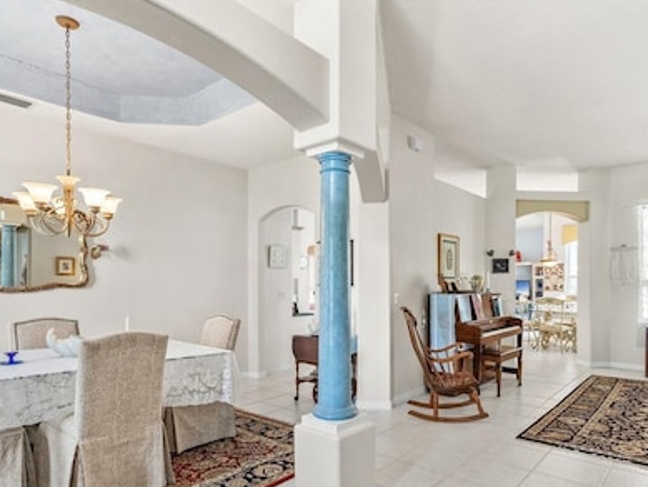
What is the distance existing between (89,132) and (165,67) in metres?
1.36

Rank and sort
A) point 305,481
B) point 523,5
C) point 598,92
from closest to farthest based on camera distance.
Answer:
point 305,481, point 523,5, point 598,92

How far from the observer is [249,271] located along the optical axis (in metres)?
6.34

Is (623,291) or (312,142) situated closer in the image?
(312,142)

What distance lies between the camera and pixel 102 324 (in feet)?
16.0

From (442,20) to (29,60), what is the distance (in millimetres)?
3424

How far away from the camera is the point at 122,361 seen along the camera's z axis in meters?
2.60

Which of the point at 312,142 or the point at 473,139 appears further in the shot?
the point at 473,139

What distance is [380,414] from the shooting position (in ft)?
14.2

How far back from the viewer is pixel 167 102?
488 cm

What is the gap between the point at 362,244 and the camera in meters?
4.69

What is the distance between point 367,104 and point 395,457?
2.53m

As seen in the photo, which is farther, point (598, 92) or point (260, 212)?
point (260, 212)

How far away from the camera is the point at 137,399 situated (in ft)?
8.80

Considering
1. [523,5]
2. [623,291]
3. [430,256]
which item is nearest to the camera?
[523,5]

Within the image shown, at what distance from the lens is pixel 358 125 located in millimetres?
2731

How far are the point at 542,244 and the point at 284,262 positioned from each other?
8652 millimetres

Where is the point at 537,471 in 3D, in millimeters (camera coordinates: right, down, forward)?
(1527, 1625, 2924)

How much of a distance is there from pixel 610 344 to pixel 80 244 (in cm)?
729

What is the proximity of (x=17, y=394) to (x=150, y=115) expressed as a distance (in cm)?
310

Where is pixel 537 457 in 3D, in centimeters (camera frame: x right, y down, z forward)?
(164, 164, 315)

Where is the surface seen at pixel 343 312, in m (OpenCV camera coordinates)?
(0.13, 0.43, 2.65)

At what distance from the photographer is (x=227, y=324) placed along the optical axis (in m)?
3.93
